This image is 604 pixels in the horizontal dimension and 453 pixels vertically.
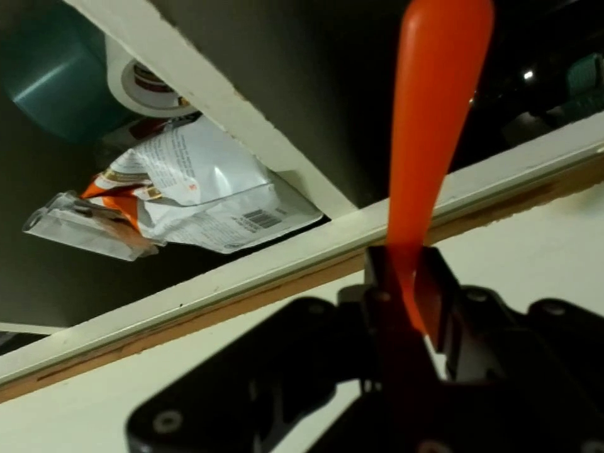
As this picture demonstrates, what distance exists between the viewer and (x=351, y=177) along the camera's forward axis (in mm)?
342

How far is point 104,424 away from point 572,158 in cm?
45.2

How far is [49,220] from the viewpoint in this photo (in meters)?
0.311

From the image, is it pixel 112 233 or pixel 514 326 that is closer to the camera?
pixel 514 326

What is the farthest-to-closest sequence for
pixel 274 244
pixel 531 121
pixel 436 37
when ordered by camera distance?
1. pixel 531 121
2. pixel 274 244
3. pixel 436 37

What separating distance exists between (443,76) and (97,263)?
430mm

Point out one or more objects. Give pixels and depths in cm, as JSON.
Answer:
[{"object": "orange spoon", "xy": [436, 107], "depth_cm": 10.8}]

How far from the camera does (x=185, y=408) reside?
0.087 metres

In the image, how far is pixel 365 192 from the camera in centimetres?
36.6

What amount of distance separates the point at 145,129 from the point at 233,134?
0.210 meters

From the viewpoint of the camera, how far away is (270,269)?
352 millimetres

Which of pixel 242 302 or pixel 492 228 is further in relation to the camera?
pixel 242 302

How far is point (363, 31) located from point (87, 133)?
358mm

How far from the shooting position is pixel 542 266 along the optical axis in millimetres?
310

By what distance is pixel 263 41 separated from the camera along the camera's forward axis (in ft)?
0.842

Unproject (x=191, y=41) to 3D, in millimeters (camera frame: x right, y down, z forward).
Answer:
(-38, -65, 163)

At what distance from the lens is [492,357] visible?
0.315ft

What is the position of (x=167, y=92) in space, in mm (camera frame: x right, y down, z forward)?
(-76, -76, 264)
